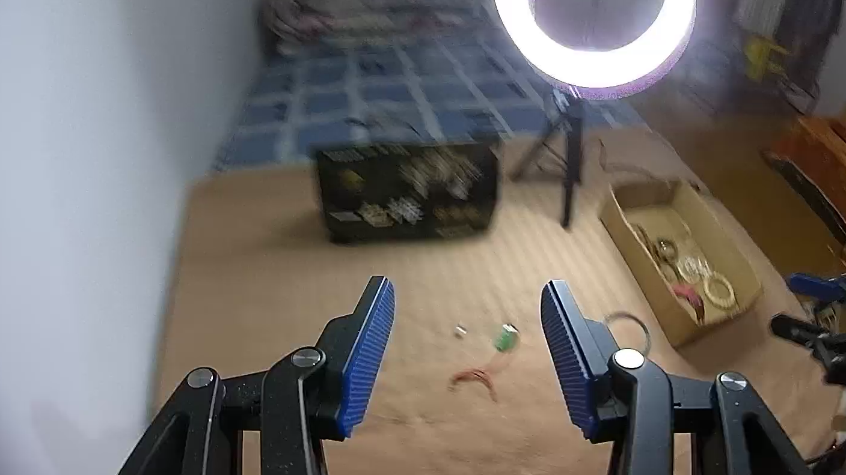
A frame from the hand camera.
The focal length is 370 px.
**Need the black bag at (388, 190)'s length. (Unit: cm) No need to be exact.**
23

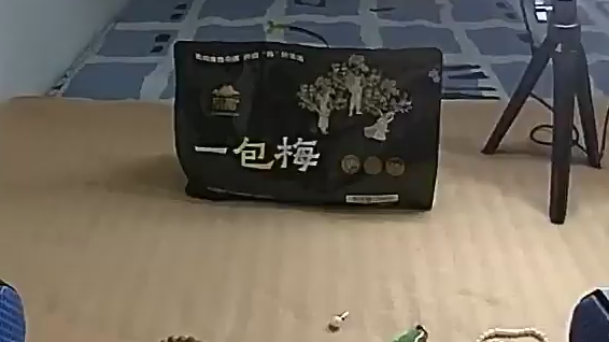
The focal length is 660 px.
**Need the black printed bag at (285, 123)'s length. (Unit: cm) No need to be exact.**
23

